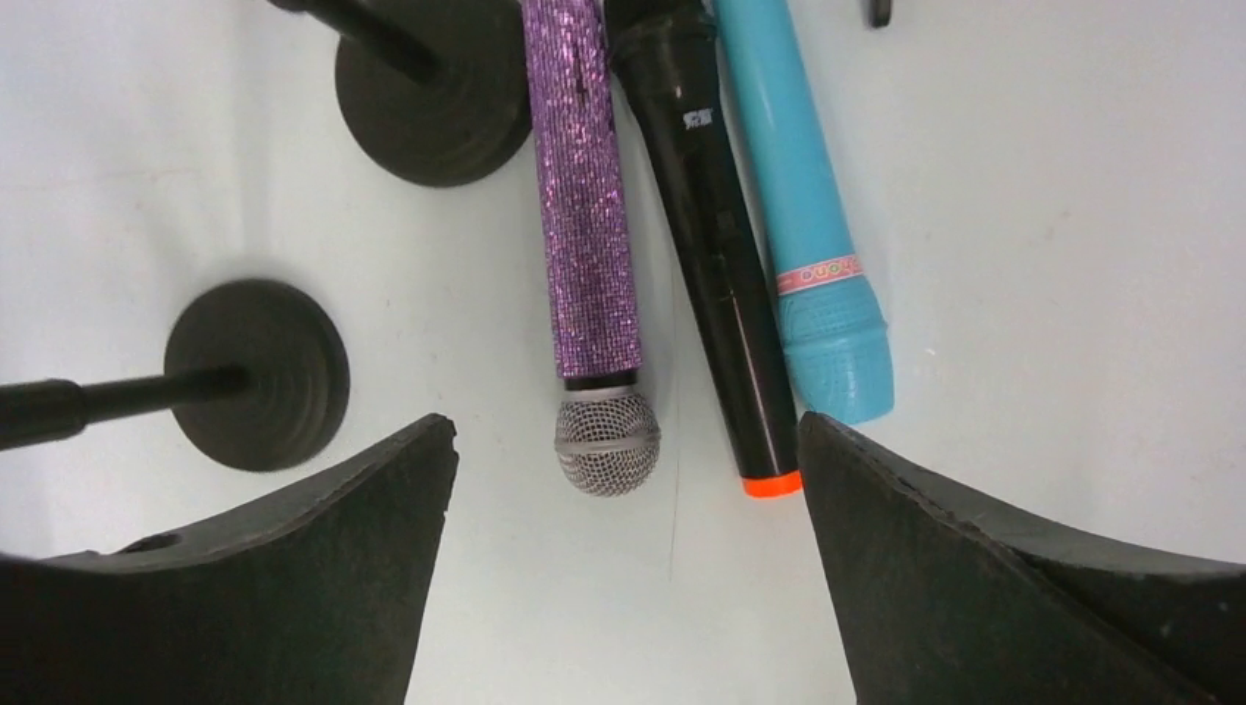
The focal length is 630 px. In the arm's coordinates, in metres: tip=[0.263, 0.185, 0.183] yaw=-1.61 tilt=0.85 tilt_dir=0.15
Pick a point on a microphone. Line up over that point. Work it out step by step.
Microphone: at (607, 436)
Going straight down, the gripper lands at: (700, 371)
Offset right in the picture ≈ -0.036 m
Offset up in the picture ≈ -0.025 m
Picture right, in the arm's axes = (cos(yaw), sin(yaw)) = (cos(-1.61), sin(-1.61)) = (-0.039, -0.999)
Picture up, in the arm's axes = (-sin(yaw), cos(yaw)) = (0.999, -0.039)
Move = offset right × picture right + offset up × picture up = -0.036 × (-0.039, -0.999) + (-0.025) × (0.999, -0.039) = (-0.024, 0.037) m
Target = tip + move = (0.263, 0.185) + (-0.024, 0.037) = (0.239, 0.222) m
Distance to move = √((-0.024)² + 0.037²) = 0.044 m
Lined up already (within 0.02 m)? 0.044 ≥ 0.02, so no
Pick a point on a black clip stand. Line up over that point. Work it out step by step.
Black clip stand: at (429, 52)
Going straight down, the gripper lands at: (700, 371)
Offset right in the picture ≈ -0.126 m
Offset up in the picture ≈ 0.155 m
Picture right, in the arm's axes = (cos(yaw), sin(yaw)) = (cos(-1.61), sin(-1.61)) = (-0.039, -0.999)
Picture up, in the arm's axes = (-sin(yaw), cos(yaw)) = (0.999, -0.039)
Move = offset right × picture right + offset up × picture up = -0.126 × (-0.039, -0.999) + 0.155 × (0.999, -0.039) = (0.160, 0.120) m
Target = tip + move = (0.263, 0.185) + (0.160, 0.120) = (0.423, 0.305) m
Distance to move = √(0.160² + 0.120²) = 0.200 m
Lined up already (within 0.02 m)? 0.200 ≥ 0.02, so no
